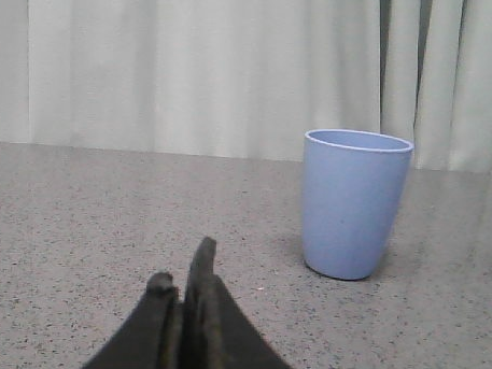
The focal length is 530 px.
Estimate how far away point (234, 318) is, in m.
0.098
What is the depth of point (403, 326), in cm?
34.8
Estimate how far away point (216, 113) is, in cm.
78.2
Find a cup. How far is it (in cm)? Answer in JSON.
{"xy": [354, 169], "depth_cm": 37.0}
